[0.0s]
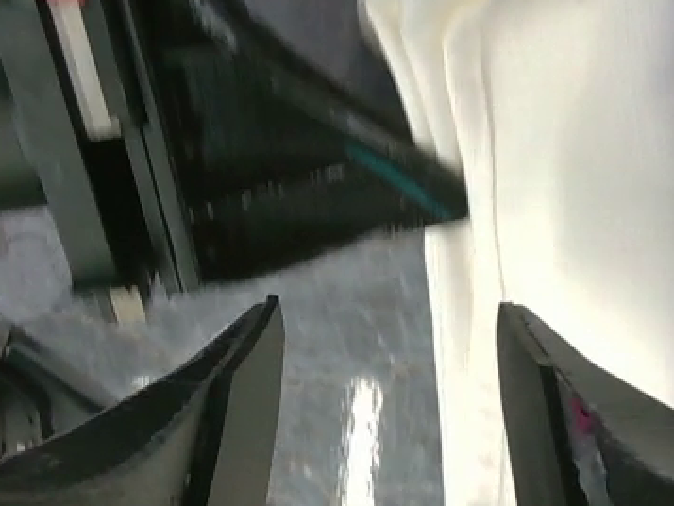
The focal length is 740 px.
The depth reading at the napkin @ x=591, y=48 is 17.3 centimeters.
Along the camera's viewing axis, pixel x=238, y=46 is 17.2 centimeters out.
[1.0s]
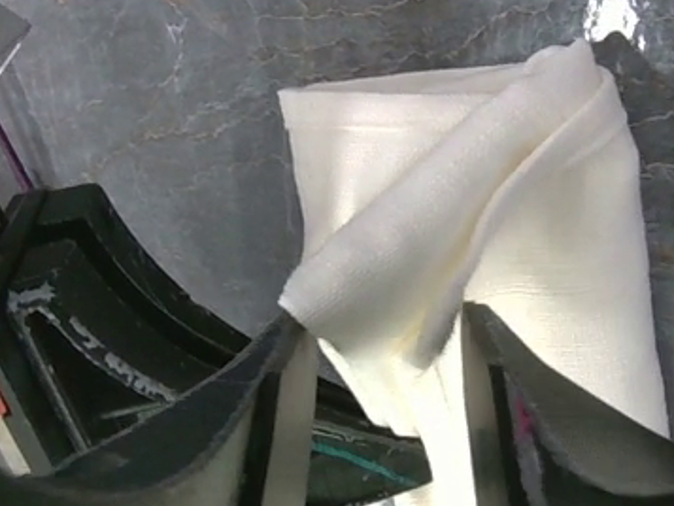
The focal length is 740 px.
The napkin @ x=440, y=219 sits 14.1 centimeters from the camera.
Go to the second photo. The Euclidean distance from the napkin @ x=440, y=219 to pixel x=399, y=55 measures 6.5 centimeters.
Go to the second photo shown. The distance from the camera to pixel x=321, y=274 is 13.9 centimeters.
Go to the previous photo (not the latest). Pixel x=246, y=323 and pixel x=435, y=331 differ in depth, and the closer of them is pixel x=246, y=323.
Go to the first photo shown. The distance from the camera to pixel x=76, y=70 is 15.9 centimeters.
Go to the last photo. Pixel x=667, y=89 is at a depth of 14.8 centimeters.
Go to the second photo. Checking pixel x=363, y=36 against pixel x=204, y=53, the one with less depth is pixel x=363, y=36.
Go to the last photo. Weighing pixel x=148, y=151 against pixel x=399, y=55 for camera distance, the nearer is pixel x=399, y=55.
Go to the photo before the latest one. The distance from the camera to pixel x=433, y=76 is 20.1 centimeters.
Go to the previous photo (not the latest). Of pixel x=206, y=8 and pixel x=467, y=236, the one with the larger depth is pixel x=467, y=236.
